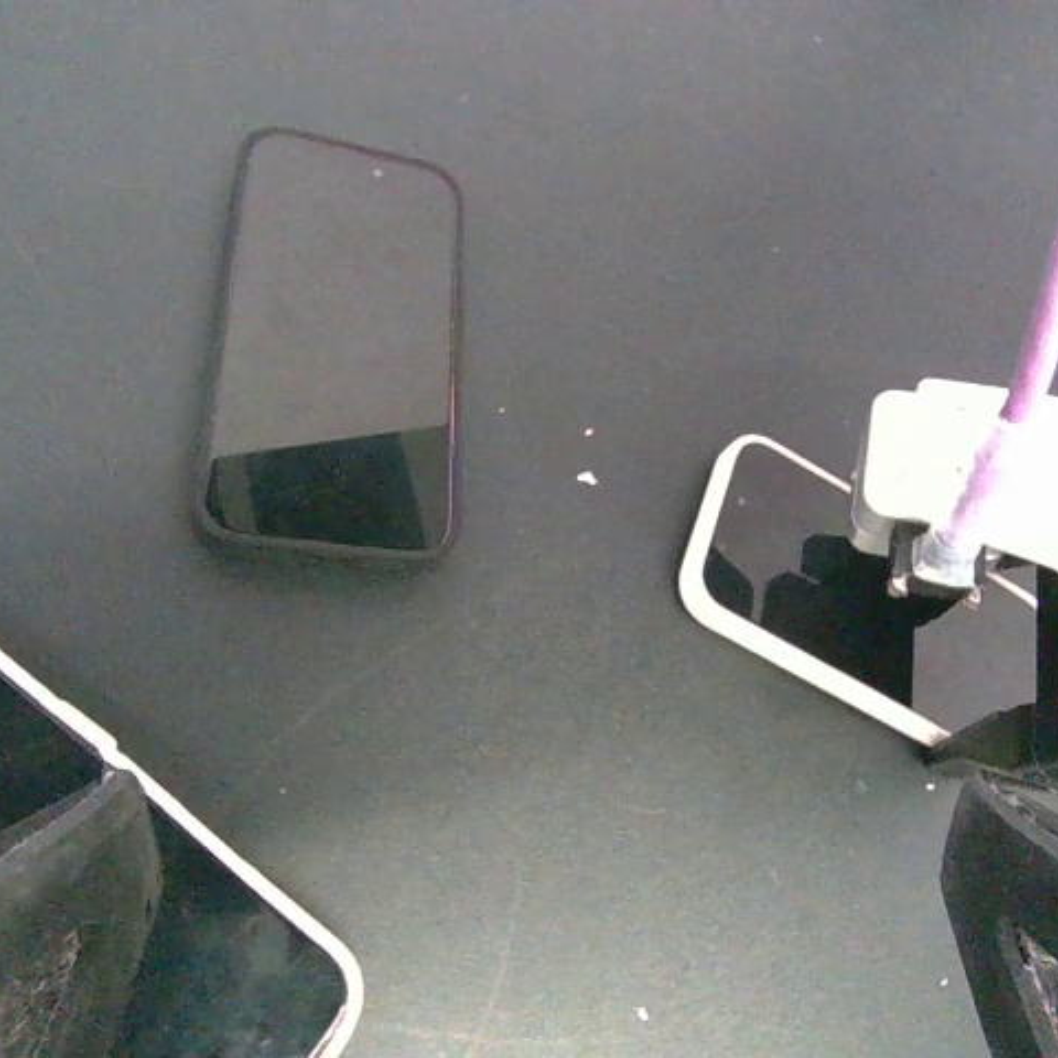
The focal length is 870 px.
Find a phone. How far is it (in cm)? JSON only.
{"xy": [329, 446], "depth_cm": 25.2}
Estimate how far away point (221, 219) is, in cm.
27.8
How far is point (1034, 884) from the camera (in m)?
0.078
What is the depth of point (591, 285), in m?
0.325
